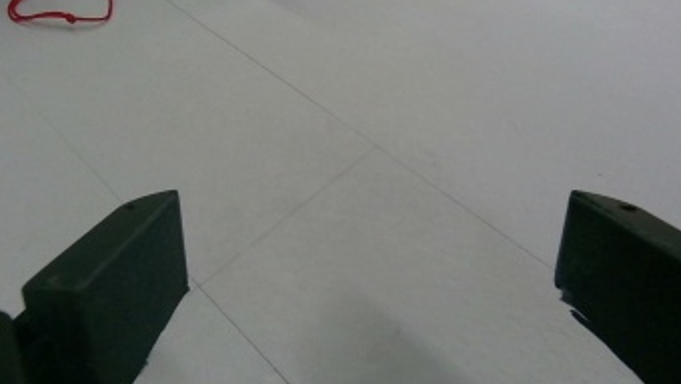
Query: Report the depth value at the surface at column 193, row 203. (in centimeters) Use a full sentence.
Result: Seen from the camera, the surface at column 193, row 203 lies at a depth of 16.3 centimeters.
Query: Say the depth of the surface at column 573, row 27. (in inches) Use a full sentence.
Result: The z-distance from the camera to the surface at column 573, row 27 is 10.3 inches.
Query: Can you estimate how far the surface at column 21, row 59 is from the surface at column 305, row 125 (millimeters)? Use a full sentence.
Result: The surface at column 305, row 125 and the surface at column 21, row 59 are 140 millimeters apart.
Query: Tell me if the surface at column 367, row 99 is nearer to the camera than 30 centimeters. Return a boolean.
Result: True
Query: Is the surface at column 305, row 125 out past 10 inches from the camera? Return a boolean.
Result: False
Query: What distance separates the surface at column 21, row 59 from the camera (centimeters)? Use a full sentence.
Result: The estimated depth of the surface at column 21, row 59 from the camera is 20.0 centimeters.
